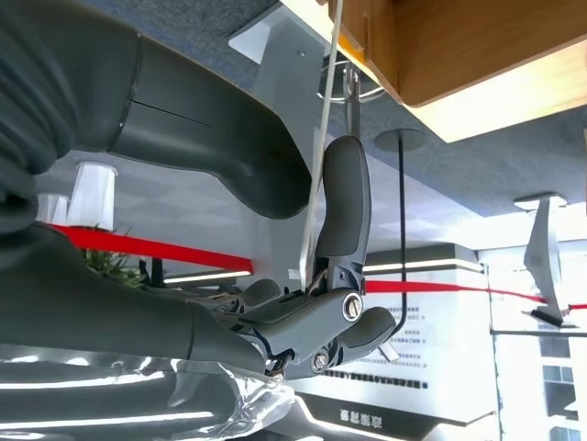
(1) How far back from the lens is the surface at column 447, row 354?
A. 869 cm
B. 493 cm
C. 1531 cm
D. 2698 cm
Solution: B
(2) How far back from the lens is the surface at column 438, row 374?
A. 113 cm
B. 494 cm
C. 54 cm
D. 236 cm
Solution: B
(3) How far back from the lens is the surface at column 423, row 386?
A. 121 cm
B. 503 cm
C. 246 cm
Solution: B
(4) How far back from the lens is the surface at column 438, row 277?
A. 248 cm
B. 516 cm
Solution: B
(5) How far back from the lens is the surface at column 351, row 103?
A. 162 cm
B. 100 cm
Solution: A
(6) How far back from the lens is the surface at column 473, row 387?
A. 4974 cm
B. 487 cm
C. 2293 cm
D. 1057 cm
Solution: B
